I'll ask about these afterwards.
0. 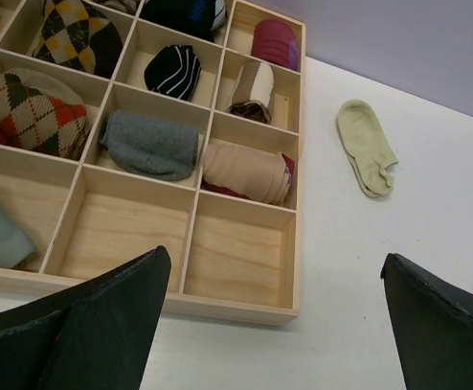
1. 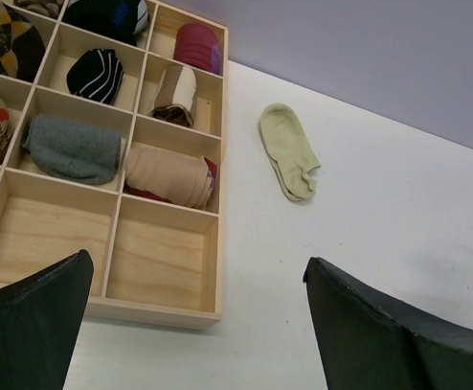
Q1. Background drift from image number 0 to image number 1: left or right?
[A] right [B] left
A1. B

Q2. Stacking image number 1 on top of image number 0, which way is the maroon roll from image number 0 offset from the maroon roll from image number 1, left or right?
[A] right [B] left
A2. A

